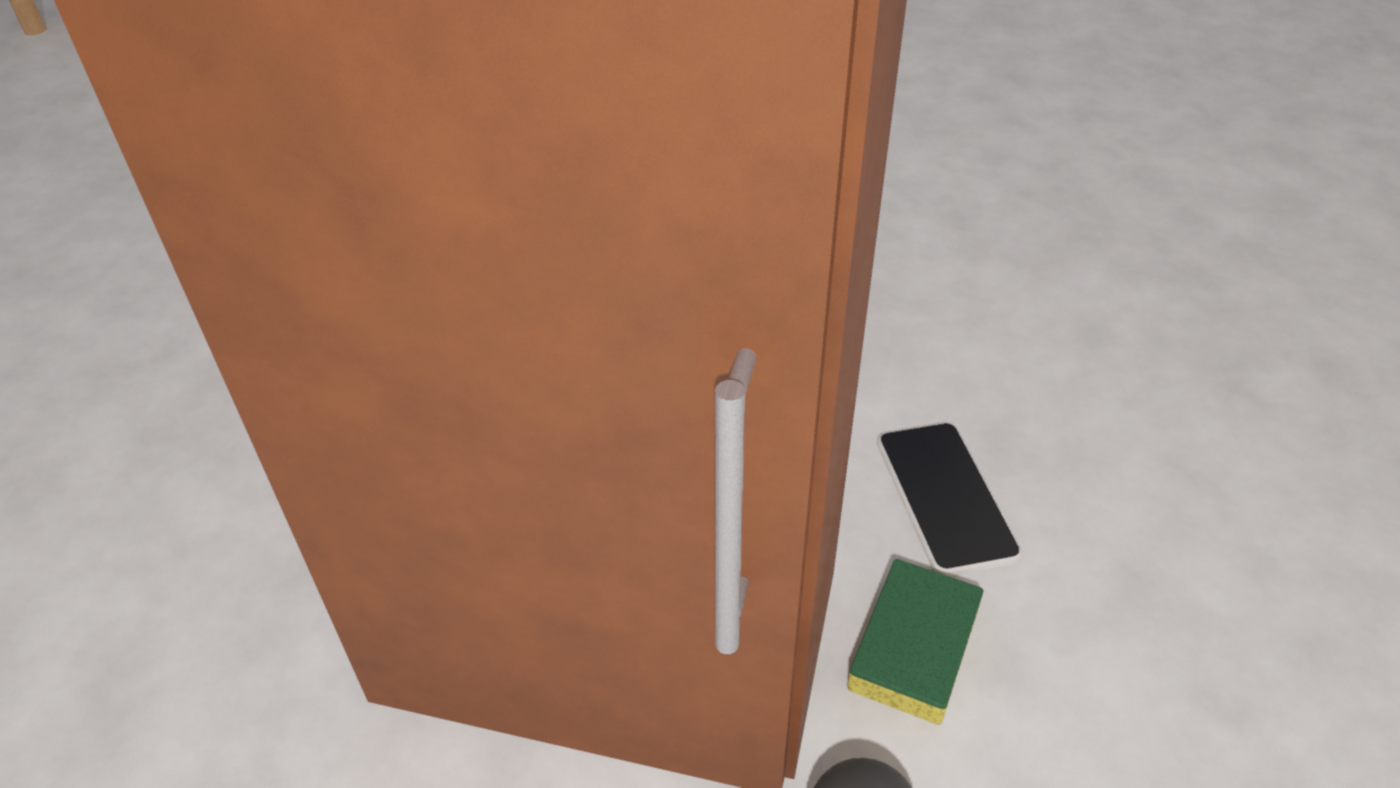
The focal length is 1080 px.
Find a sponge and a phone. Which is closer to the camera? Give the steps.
Sponge: pixel (915, 641), depth ≈ 72.6 cm
Phone: pixel (948, 500), depth ≈ 83.7 cm
Comparison: 72.6 < 83.7
Answer: sponge
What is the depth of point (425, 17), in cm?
35.1
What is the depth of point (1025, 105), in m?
1.28
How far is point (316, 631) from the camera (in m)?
0.77
